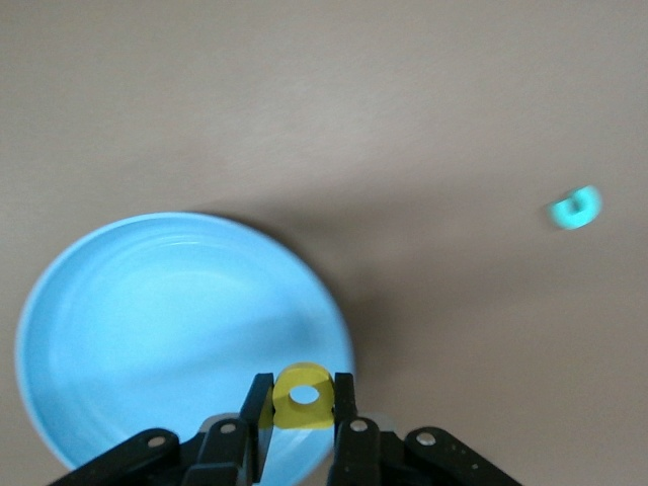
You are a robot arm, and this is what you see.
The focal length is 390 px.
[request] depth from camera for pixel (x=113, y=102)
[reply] About 22.7 cm from the camera.
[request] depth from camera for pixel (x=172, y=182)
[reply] About 23.6 cm from the camera.
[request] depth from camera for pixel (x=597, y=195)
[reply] About 24.4 cm from the camera.
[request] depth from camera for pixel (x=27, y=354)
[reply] About 23.3 cm from the camera.
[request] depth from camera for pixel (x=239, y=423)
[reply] About 11.9 cm from the camera.
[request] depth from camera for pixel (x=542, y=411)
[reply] About 27.0 cm from the camera.
